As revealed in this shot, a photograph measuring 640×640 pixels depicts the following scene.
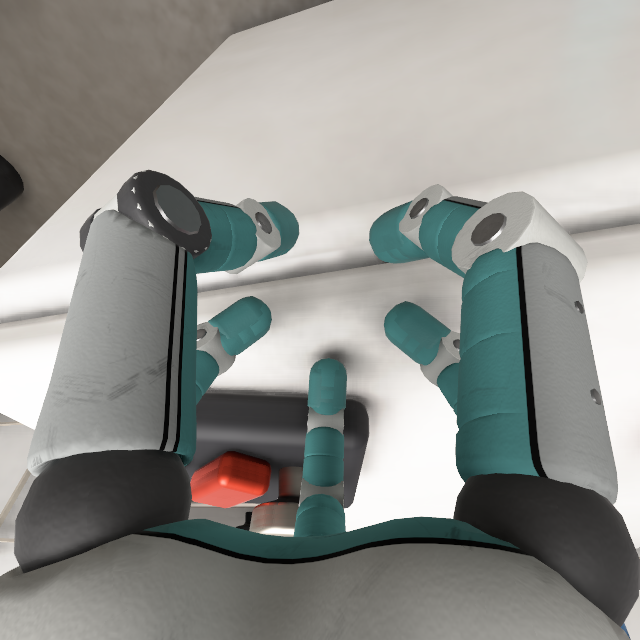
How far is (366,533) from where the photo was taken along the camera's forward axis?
3.9cm

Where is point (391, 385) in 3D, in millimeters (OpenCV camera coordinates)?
(40, 36, 193)

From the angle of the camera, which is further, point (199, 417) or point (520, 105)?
point (520, 105)

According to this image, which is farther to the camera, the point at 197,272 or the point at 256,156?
the point at 256,156

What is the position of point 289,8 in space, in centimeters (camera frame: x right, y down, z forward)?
(-6.6, -67.5, 75.8)

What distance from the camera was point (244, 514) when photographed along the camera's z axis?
401 mm

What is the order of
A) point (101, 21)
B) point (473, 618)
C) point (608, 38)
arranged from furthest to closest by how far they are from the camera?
1. point (101, 21)
2. point (608, 38)
3. point (473, 618)

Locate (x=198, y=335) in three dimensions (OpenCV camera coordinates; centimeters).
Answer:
(-4.7, 0.6, 13.5)

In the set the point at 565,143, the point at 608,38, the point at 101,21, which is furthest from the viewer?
the point at 101,21

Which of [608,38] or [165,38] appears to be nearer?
[608,38]

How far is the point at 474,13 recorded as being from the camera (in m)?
0.391

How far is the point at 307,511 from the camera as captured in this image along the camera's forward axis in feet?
0.431

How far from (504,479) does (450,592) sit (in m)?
0.018

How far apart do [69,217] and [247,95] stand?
24.5 cm

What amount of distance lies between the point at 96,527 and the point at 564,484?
51 millimetres

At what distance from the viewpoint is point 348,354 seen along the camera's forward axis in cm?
17.3

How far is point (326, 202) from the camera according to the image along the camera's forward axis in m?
0.209

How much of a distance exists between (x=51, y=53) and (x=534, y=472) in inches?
48.93

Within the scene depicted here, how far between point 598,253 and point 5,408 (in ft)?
1.201

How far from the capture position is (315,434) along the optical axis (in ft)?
0.509

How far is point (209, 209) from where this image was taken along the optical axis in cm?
7.8

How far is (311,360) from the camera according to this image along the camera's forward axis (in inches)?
7.06

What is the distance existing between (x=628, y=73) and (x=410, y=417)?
0.829 feet
